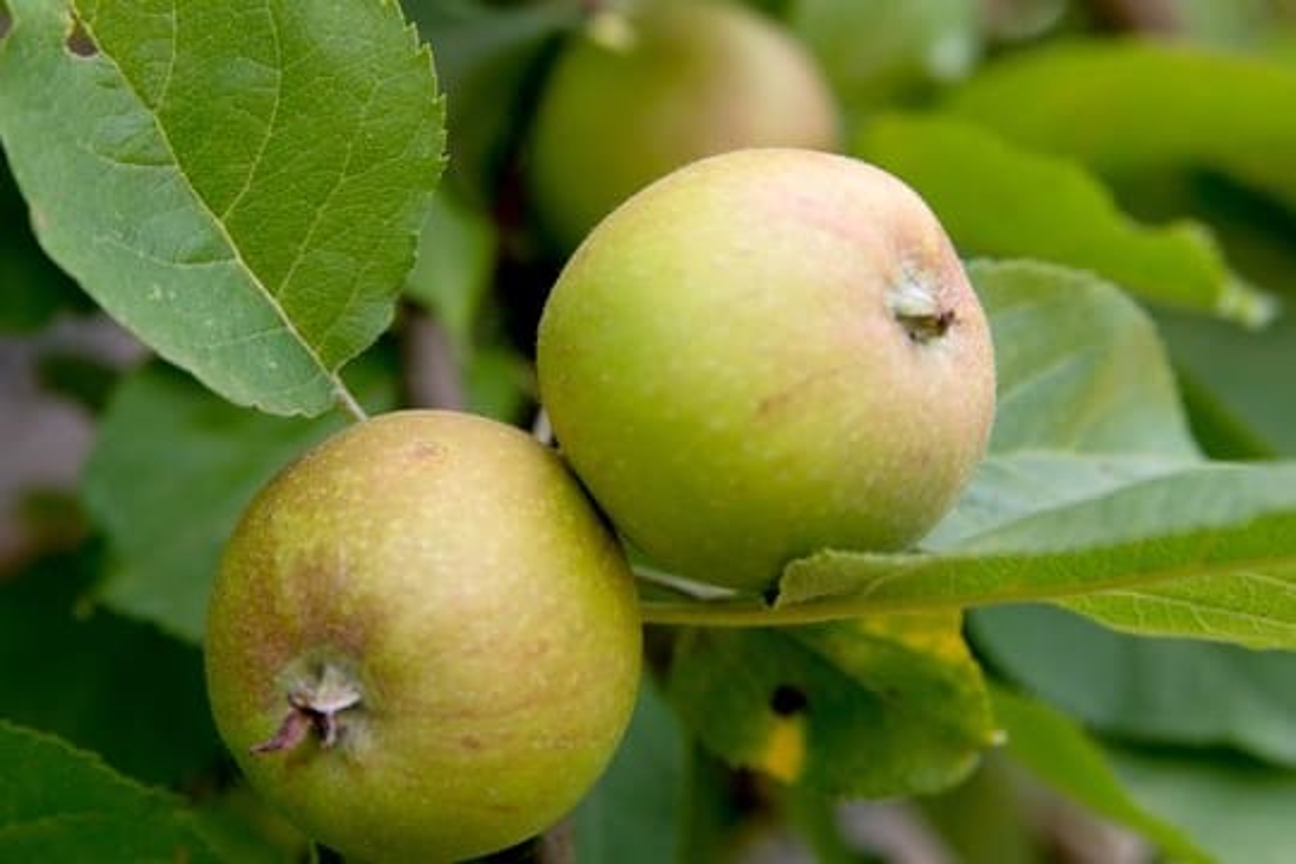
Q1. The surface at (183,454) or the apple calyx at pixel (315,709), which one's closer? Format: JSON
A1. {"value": "apple calyx at pixel (315,709)"}

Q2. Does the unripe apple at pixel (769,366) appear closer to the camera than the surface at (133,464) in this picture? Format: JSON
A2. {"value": true}

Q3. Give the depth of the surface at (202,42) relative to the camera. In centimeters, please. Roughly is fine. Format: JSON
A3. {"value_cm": 33}

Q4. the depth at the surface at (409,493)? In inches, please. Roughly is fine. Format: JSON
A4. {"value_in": 12}

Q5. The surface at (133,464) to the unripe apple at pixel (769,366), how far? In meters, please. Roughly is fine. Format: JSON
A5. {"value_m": 0.18}

